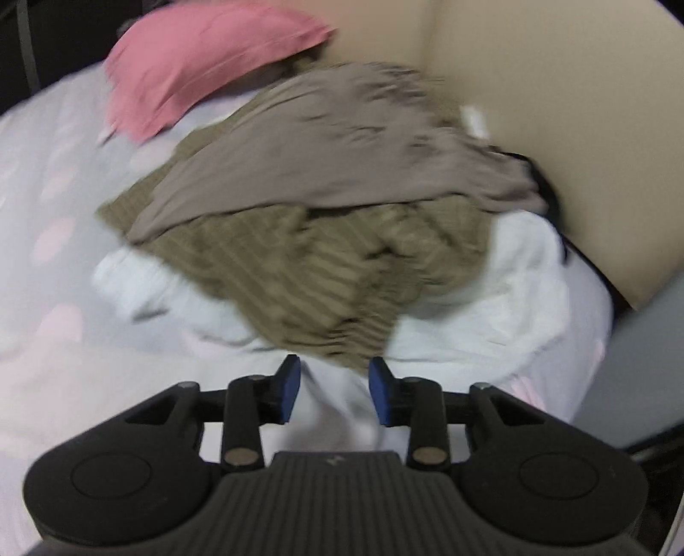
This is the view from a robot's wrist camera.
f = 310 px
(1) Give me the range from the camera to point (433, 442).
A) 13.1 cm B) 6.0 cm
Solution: B
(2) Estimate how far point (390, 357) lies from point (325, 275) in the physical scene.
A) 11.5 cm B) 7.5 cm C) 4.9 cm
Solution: B
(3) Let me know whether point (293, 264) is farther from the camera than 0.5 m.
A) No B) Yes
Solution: A
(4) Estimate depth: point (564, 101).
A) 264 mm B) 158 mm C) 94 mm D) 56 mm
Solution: A
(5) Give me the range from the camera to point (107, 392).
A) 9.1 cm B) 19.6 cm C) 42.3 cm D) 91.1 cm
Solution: B
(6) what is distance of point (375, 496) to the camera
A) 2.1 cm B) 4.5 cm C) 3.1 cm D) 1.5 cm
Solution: B
